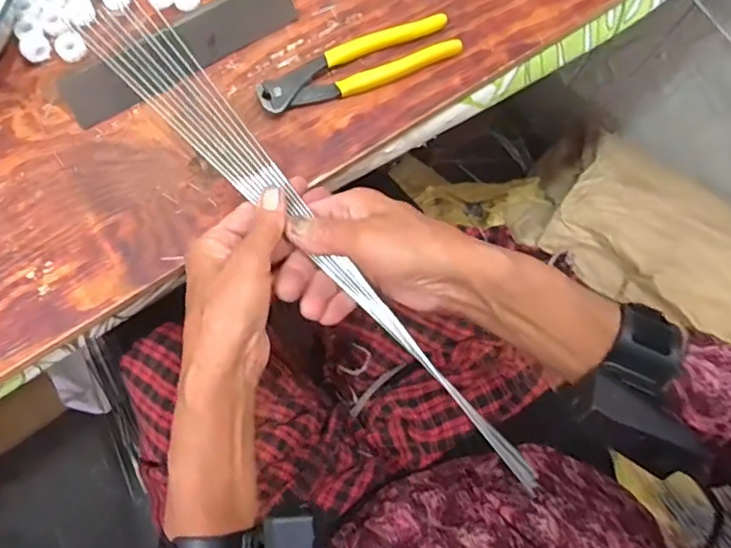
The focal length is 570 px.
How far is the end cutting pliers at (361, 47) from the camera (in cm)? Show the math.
Edges: (263, 108), (447, 15)
Actual size across the line of sight ~ 16.5 cm
Size in the image = sqrt((447 - 263)**2 + (108 - 15)**2) = 206 px
Depth = focal length * actual size / size in the image = 570 * 16.5 / 206 = 45.7 cm
